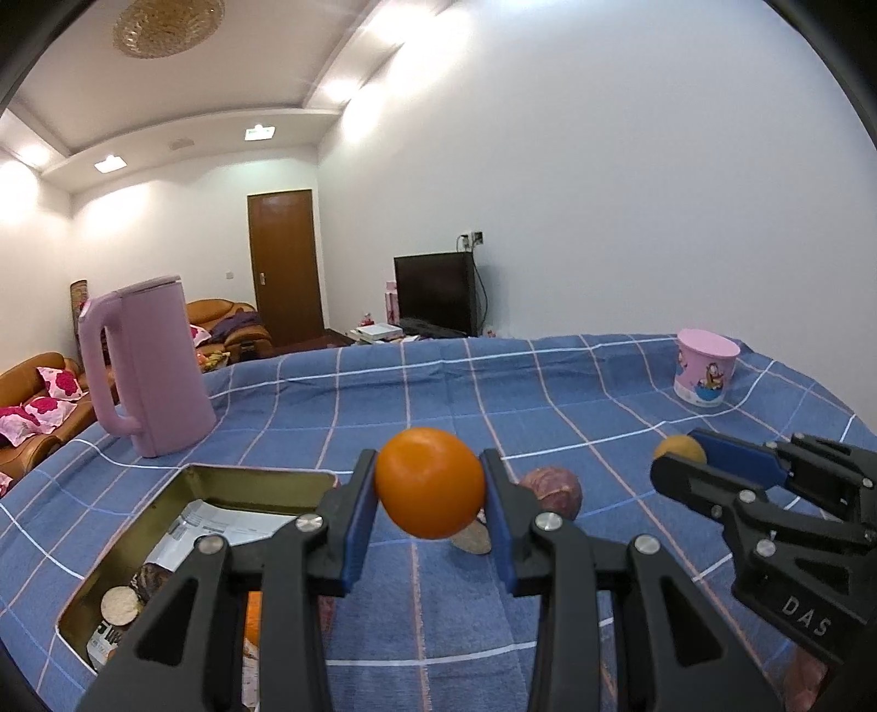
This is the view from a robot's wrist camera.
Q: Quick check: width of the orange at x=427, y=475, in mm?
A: 34
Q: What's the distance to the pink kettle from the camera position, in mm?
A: 314
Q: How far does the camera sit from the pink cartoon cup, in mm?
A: 328
